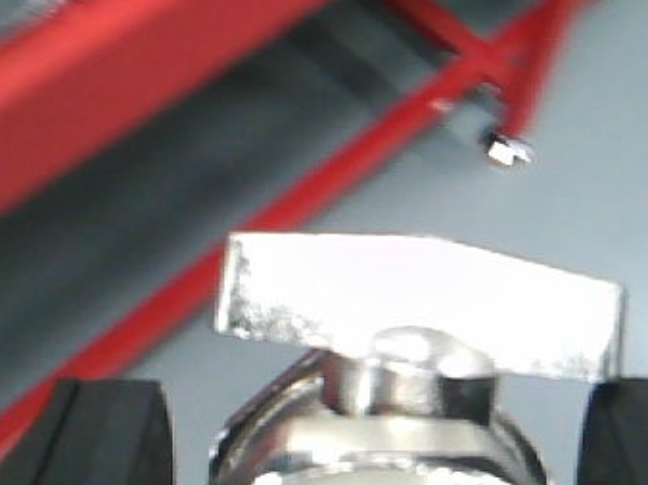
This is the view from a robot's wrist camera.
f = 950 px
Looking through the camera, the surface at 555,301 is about 5in away.
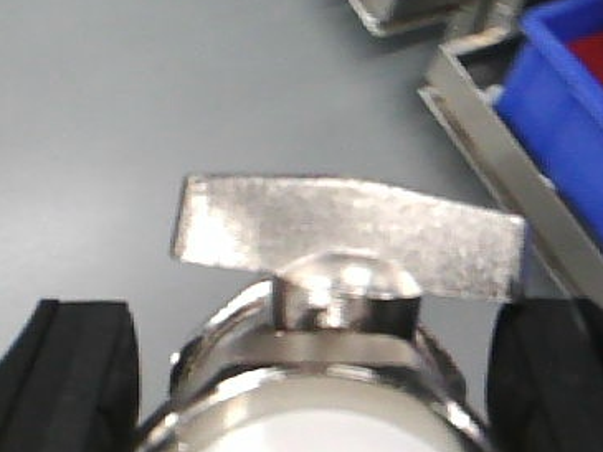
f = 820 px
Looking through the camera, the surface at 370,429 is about 4in away.
